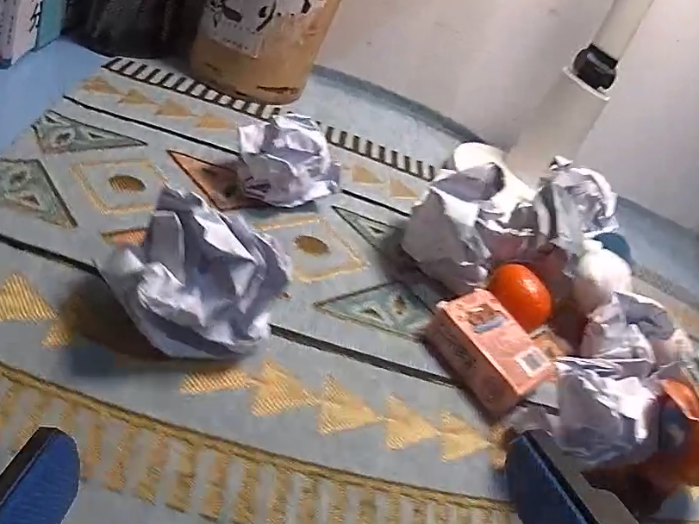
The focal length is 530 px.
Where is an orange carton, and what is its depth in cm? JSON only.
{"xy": [489, 349], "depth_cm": 22.7}
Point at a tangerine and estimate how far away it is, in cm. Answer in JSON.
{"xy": [523, 295], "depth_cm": 25.5}
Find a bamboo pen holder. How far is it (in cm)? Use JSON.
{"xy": [273, 21], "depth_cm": 33.2}
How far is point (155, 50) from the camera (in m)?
0.385
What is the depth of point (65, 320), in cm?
18.8
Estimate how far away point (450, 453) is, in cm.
20.3
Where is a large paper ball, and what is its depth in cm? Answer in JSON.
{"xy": [200, 284], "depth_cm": 17.6}
